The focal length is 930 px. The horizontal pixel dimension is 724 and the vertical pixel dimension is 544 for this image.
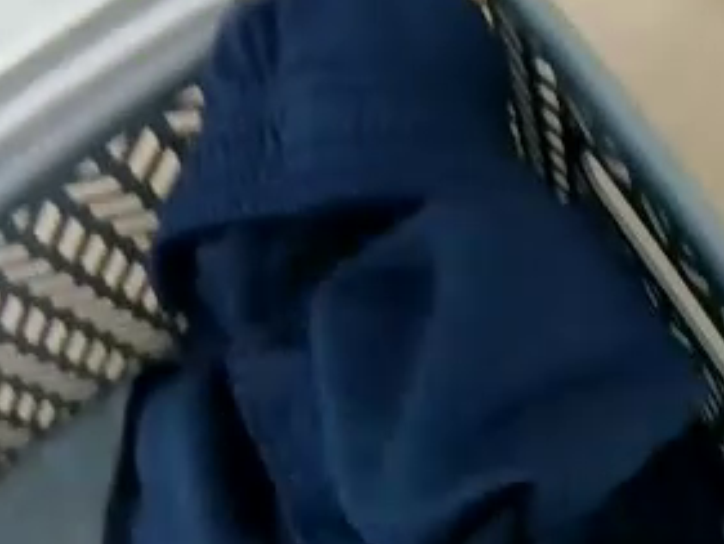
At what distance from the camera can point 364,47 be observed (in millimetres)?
191

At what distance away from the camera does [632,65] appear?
342mm

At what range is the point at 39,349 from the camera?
0.31 metres

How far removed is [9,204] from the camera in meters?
0.25

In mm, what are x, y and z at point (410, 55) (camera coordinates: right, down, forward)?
(9, -45, 191)

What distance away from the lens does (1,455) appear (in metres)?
0.35

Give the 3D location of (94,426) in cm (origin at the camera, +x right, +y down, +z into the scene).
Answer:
(-10.7, 5.9, 35.9)

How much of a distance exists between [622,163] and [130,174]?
13.8 cm

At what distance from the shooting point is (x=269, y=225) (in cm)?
18.9

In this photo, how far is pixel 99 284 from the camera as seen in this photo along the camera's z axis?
0.984 ft

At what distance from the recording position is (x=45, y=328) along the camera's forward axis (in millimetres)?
303
